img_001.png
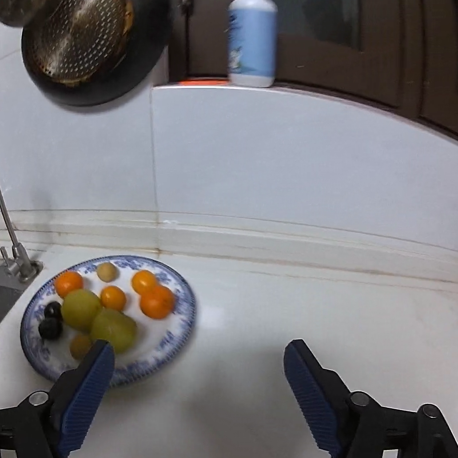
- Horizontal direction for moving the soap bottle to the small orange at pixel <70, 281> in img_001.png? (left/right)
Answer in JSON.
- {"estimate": "left"}
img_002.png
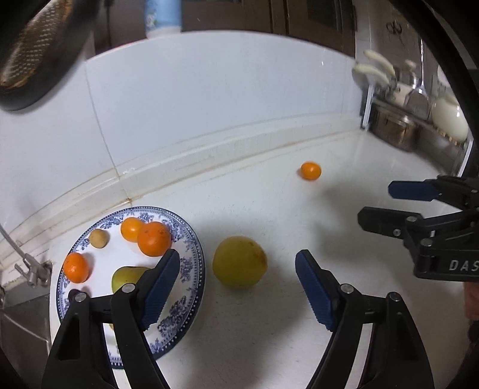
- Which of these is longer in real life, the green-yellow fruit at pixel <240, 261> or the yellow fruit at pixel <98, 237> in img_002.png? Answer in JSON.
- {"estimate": "green-yellow fruit"}
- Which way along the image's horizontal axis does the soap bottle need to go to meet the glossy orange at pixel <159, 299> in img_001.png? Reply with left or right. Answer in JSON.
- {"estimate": "left"}
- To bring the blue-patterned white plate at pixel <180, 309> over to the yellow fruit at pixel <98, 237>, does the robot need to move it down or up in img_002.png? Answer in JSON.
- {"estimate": "up"}
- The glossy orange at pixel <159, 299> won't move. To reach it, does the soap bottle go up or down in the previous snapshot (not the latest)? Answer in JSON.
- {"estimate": "down"}
